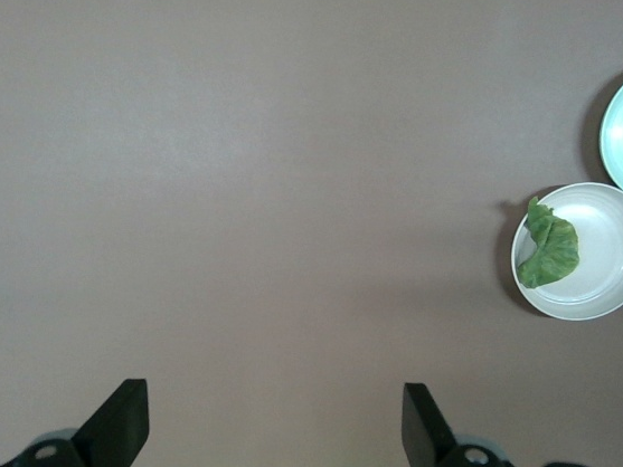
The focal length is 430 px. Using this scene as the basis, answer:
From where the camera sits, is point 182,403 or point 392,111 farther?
point 182,403

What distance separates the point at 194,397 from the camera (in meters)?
0.674

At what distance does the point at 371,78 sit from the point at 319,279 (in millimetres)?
297

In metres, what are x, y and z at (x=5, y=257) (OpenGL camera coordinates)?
(-0.468, -0.037, -0.648)

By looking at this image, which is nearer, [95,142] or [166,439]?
[95,142]

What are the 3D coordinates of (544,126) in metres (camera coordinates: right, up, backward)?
(0.328, 0.150, -0.615)

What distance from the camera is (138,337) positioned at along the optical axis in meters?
0.662

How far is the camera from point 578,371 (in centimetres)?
66.2

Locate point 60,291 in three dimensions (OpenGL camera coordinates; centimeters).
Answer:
(-38.5, -8.9, -65.4)

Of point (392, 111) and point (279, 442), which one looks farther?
point (279, 442)

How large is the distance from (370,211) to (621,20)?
42.2 cm

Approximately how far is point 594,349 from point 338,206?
0.447 metres

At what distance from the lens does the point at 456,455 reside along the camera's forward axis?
0.107m

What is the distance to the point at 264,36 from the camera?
60.3 centimetres

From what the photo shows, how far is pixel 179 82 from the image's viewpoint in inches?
24.08

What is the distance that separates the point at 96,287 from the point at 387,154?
47.9 centimetres

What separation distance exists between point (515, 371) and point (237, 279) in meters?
0.447

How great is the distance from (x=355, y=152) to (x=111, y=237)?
0.382m

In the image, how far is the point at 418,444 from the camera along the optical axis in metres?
0.128

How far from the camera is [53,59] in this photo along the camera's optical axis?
609mm

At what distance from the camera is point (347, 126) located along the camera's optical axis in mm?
617
